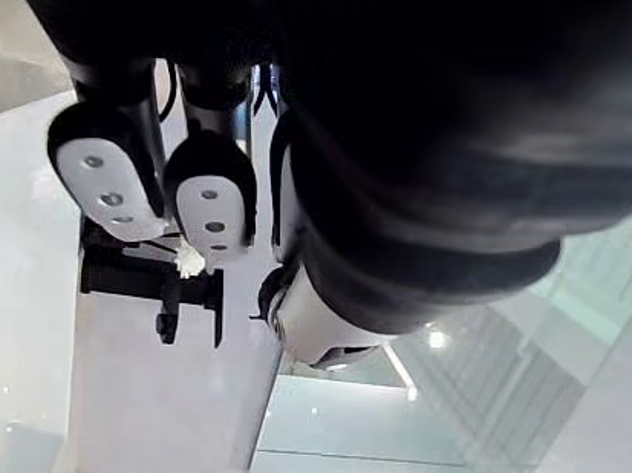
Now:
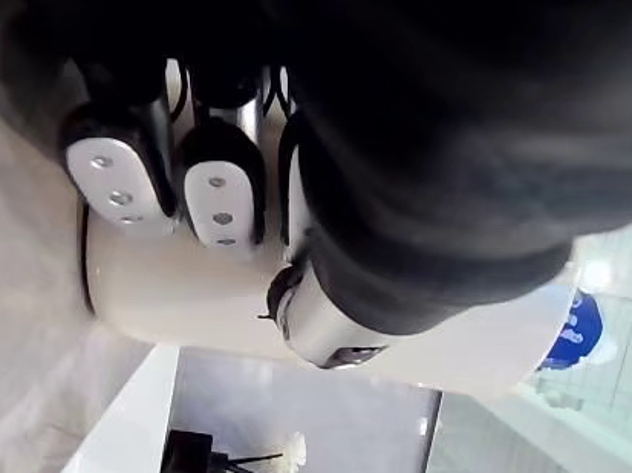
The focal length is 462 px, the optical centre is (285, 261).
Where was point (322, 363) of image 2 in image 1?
on the gripper
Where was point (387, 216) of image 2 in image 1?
on the gripper
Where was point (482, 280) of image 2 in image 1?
on the gripper
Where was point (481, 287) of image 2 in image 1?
on the gripper
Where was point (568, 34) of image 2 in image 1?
on the gripper
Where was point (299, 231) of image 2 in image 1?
on the gripper
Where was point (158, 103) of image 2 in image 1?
on the gripper
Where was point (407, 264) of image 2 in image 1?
on the gripper
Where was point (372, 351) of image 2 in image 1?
on the gripper
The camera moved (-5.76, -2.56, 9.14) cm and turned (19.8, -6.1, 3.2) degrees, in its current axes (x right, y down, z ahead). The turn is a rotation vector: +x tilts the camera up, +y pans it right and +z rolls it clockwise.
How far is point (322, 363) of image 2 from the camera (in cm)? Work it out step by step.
In image 1: it moves with the camera, so can't triangulate
Depth by eye ≈ 11.5 cm
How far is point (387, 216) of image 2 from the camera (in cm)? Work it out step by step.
In image 1: it moves with the camera, so can't triangulate
Depth by eye ≈ 6.1 cm
